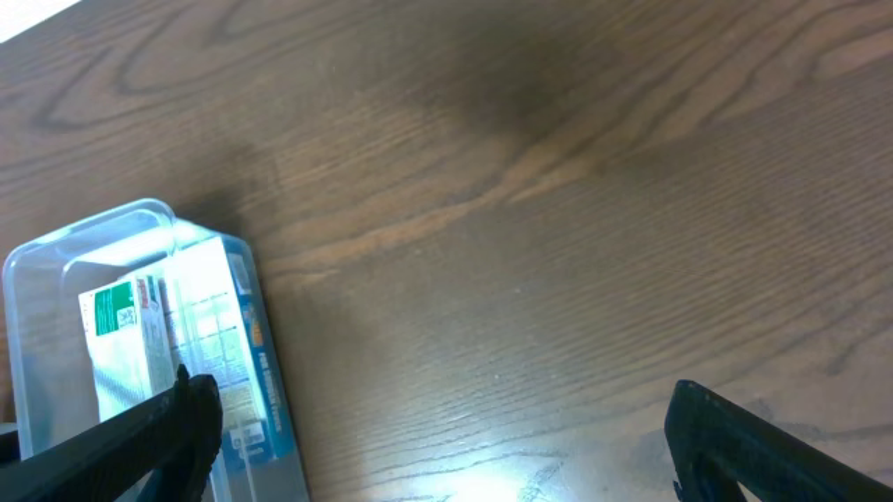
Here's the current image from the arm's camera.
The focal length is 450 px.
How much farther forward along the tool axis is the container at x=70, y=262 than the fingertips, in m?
0.212
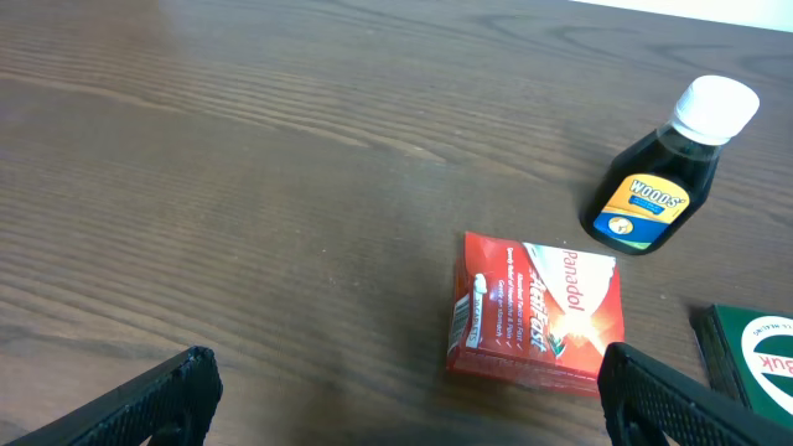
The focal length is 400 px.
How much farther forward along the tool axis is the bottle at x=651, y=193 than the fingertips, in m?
0.137
